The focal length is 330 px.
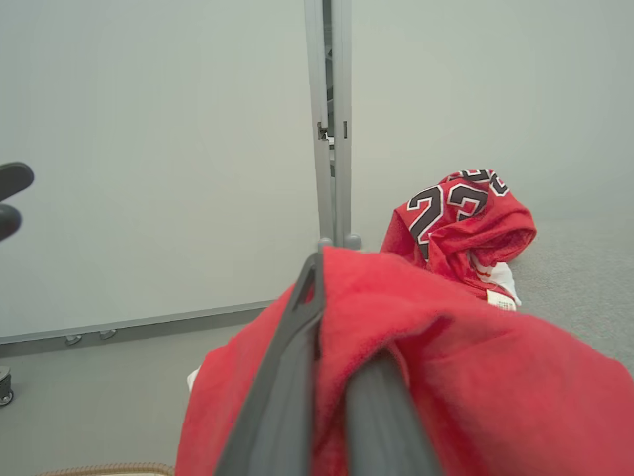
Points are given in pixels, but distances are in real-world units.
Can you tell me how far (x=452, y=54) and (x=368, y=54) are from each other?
17.5 cm

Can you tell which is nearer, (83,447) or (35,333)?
(83,447)

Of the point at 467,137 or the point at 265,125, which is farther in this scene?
the point at 467,137

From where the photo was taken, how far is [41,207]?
0.638 metres

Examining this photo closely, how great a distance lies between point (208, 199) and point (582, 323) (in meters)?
0.642

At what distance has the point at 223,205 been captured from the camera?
70.0 centimetres

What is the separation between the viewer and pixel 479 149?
73.7cm

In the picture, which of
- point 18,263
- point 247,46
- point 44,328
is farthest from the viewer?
point 44,328

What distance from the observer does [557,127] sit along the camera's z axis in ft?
2.437

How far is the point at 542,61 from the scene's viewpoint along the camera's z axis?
0.670m

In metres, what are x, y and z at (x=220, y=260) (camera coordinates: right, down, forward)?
(-0.225, 0.053, 0.754)

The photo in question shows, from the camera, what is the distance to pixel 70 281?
71.6 cm

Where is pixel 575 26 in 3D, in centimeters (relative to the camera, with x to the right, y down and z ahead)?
(54.4, -44.6, 64.8)

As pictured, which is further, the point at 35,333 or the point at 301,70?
the point at 35,333

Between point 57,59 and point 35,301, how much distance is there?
1.737ft

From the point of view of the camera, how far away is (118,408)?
2.139 ft

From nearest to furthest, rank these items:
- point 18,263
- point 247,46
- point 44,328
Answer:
1. point 247,46
2. point 18,263
3. point 44,328

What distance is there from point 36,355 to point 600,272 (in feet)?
3.792

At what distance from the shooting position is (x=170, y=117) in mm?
610

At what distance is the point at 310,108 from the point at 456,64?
1.017 ft

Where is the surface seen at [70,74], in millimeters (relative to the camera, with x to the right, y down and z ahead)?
(-434, -289, 552)

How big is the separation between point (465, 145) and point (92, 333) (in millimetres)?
1051

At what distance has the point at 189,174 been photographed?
0.661m
